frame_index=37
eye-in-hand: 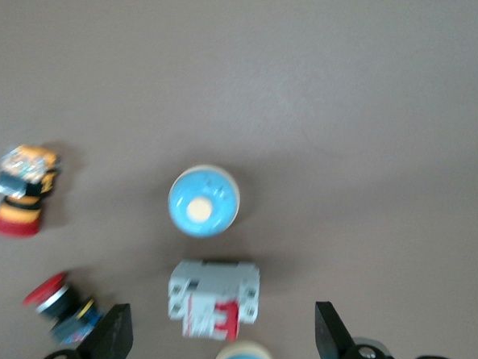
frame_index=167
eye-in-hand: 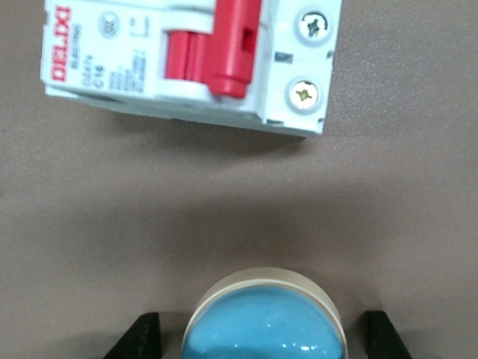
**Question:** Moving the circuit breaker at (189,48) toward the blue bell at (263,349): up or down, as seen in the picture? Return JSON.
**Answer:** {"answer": "down"}

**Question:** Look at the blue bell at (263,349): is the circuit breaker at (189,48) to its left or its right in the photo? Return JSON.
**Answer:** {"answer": "left"}

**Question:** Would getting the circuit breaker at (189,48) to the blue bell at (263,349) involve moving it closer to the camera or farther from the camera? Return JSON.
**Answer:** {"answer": "farther"}

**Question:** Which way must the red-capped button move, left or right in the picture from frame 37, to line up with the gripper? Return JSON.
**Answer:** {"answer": "right"}

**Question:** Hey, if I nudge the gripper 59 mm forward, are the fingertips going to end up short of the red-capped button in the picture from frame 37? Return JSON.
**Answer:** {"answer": true}

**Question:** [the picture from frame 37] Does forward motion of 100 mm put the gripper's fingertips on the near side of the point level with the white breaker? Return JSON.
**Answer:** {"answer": false}

